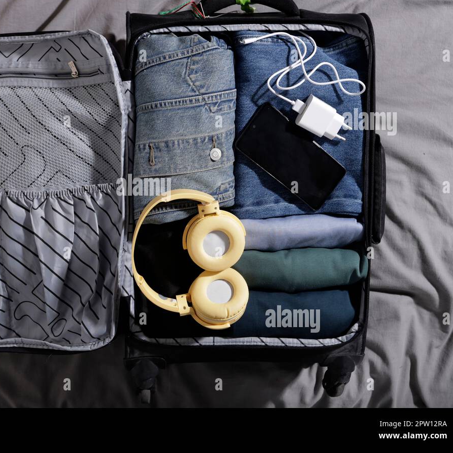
* **the open suitcase at column 65, row 197 range from camera:** 35.6 in
* **depth reading for the rolled denim garment at column 183, row 122:** 35.0 in
* **estimated depth of the yellow headphones:** 33.7 in
* **depth reading for the smartphone:** 35.8 in
* **the smartphone at column 290, row 155 ↔ the rolled denim garment at column 183, row 122 distance:** 6.6 in
* **lens-to-spot at column 158, row 145 distance:** 35.1 in
* **the spot at column 106, row 302 camera distance:** 36.5 in
